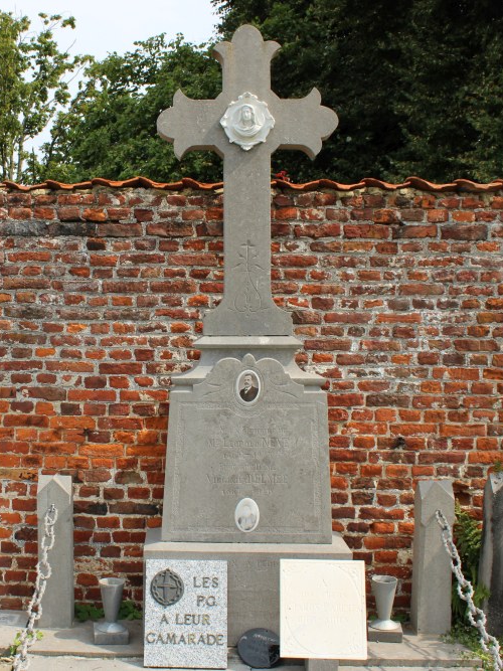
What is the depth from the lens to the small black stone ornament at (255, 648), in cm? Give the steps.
Edges: (236, 648), (279, 648)
True span across the line of sight ≈ 23.3 cm
Span in the image = 279 - 236 = 43 px
Focal length ≈ 830 px
Distance from the camera = focal length * true span / span in the image = 830 * 23.3 / 43 = 449.7 cm
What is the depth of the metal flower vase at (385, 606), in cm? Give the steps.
Edges: (384, 575), (383, 631)
True span across the line of sight ≈ 33.2 cm
Span in the image = sqrt((384 - 383)^2 + (631 - 575)^2) = 56 px
Distance from the camera = focal length * true span / span in the image = 830 * 33.2 / 56 = 492.1 cm
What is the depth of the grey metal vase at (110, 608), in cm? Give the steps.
Edges: (112, 577), (112, 633)
True span across the line of sight ≈ 32.9 cm
Span in the image = 633 - 577 = 56 px
Distance from the camera = focal length * true span / span in the image = 830 * 32.9 / 56 = 487.6 cm
